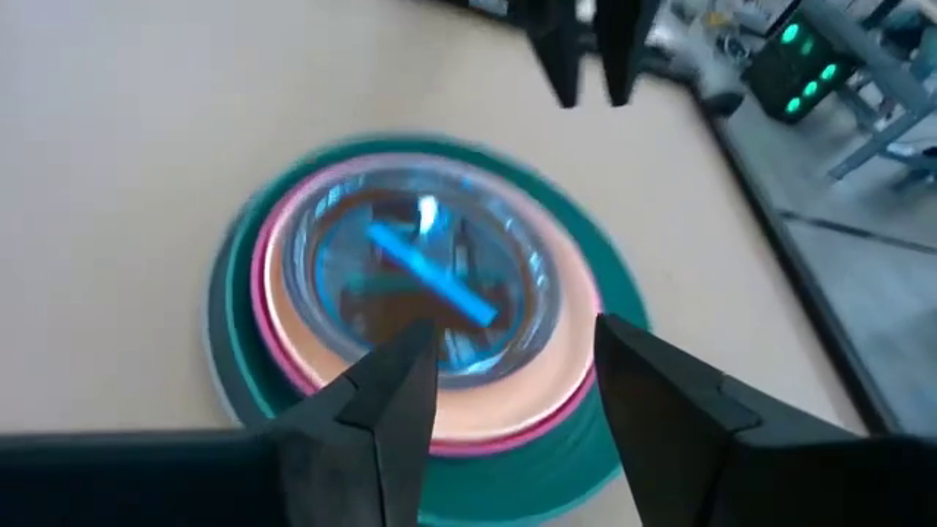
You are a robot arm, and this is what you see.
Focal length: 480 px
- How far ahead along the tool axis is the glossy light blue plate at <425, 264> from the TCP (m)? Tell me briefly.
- Roughly 0.172 metres.
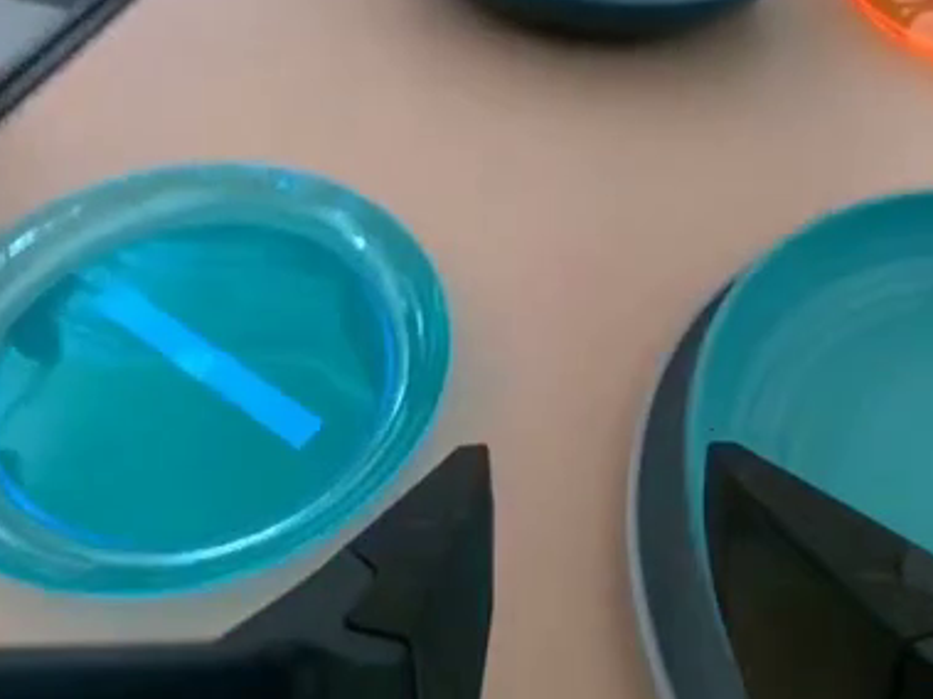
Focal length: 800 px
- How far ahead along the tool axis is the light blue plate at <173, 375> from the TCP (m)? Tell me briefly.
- Roughly 0.129 metres.
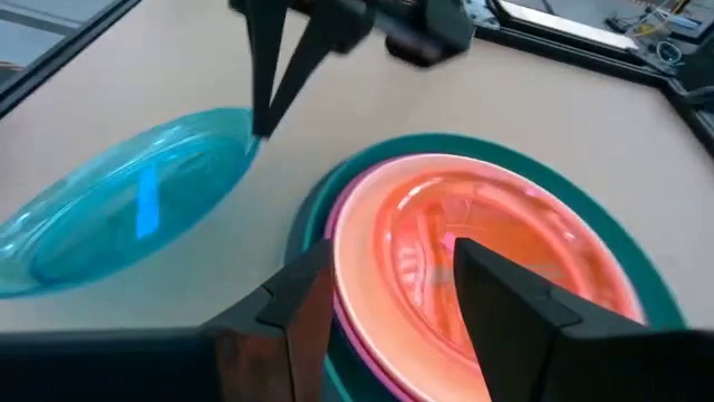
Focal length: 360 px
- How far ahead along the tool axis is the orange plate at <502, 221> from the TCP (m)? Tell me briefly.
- Roughly 0.142 metres.
